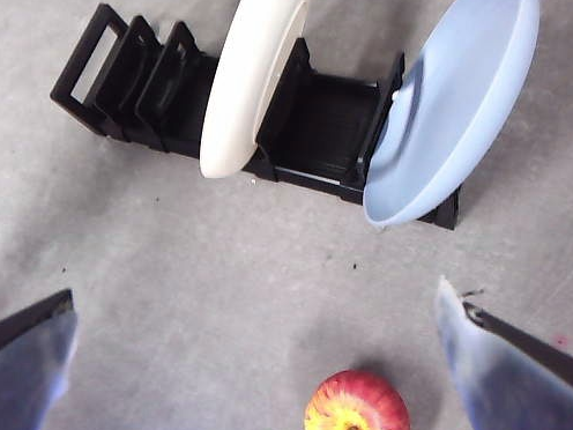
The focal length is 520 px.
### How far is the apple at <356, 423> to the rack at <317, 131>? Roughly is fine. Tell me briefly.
About 26 centimeters.

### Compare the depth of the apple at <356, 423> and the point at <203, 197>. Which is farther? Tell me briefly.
I think the point at <203, 197>.

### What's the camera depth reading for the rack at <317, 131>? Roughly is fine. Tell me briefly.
Looks like 50 centimeters.

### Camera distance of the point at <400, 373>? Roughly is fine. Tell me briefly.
The camera is 41 centimeters from the point at <400, 373>.

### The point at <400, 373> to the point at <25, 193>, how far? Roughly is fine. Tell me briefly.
It's about 44 centimeters.

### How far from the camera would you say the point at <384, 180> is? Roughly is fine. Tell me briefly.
Somewhere near 43 centimeters.

